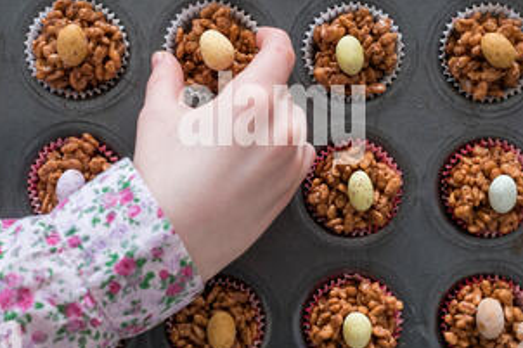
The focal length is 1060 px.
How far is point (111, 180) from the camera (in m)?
0.373
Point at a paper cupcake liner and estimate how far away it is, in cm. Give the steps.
Pixel: (70, 92)
Edges: (25, 45), (129, 59)
Size in the image = √((129 - 25)² + (59 - 45)²) = 105 px
Physical size ≈ 4.7 cm
Depth = focal length × physical size / size in the image = 1060 × 4.7 / 105 = 47.4 cm
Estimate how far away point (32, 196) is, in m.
0.473
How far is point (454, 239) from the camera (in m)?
0.487
